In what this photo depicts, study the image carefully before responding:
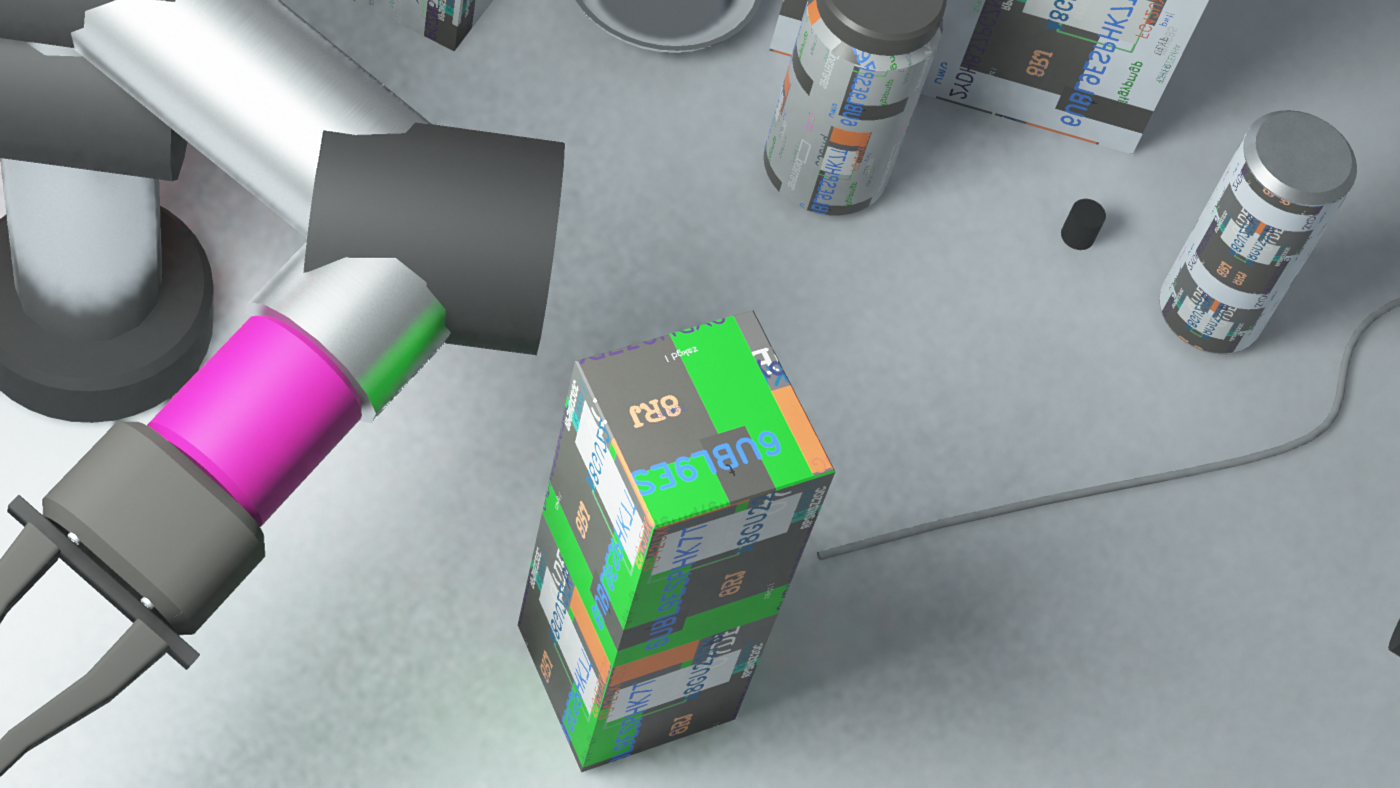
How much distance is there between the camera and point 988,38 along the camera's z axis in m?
1.288

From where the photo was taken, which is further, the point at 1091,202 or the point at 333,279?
the point at 1091,202

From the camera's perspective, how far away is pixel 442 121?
50.32 inches

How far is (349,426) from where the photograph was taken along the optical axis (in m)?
0.958

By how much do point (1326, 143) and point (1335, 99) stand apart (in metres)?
0.205

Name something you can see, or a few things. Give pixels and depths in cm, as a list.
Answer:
- can (1257, 230): 119.0 cm
- cap (1083, 224): 128.1 cm

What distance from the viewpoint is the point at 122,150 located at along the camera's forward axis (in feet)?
3.300

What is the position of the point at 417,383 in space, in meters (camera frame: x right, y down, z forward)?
(-0.130, -0.005, 1.199)

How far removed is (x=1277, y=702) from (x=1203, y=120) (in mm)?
330

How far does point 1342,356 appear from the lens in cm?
128.9

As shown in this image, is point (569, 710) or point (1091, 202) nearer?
point (569, 710)

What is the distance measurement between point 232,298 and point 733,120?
269 mm

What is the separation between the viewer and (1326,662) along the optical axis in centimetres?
119.7

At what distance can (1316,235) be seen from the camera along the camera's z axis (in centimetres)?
119.6

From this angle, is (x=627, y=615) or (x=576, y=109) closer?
(x=627, y=615)

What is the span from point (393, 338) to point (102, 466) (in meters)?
0.113

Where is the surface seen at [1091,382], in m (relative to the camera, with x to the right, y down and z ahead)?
(0.188, -0.006, 1.258)

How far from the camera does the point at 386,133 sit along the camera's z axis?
37.98 inches
